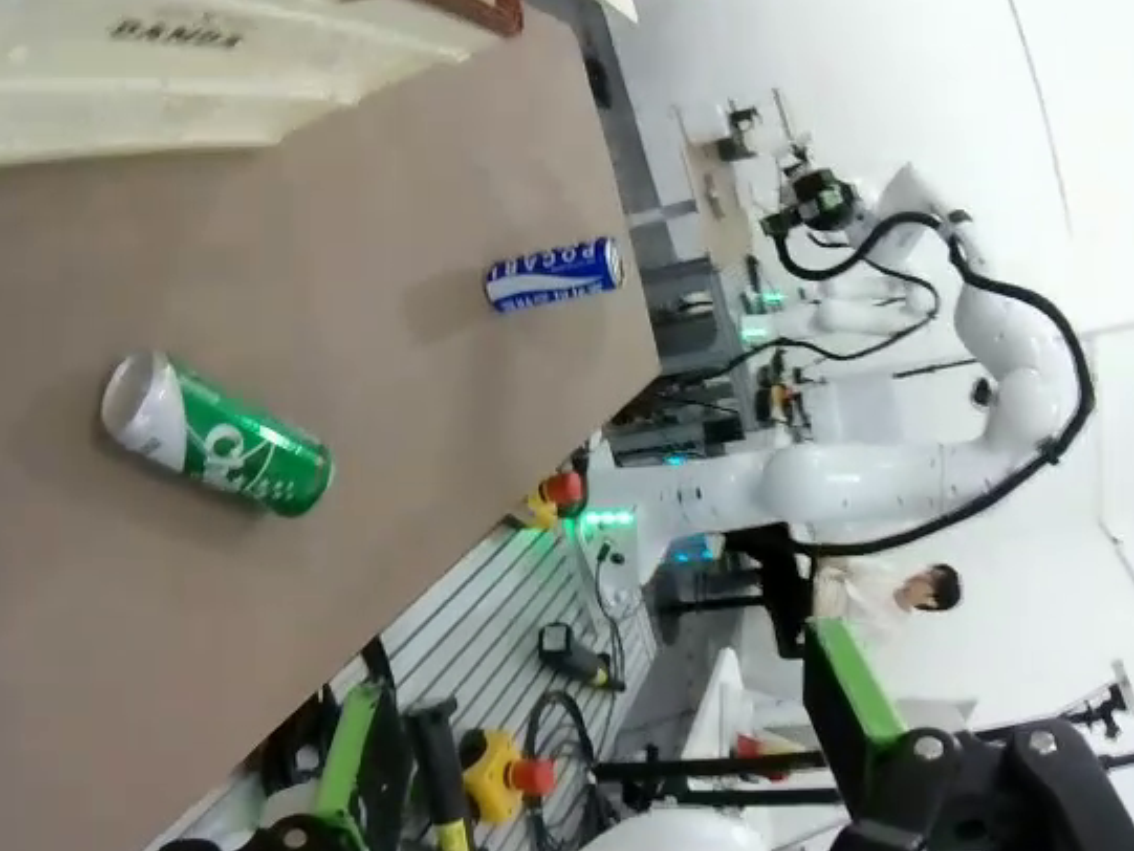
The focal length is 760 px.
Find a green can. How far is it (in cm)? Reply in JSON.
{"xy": [214, 439], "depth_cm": 36.0}
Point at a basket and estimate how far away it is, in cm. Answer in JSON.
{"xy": [143, 30], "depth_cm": 23.7}
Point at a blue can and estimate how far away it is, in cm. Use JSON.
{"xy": [554, 275], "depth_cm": 71.7}
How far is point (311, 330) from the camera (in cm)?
51.0
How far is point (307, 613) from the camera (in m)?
0.46
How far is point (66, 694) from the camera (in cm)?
29.7
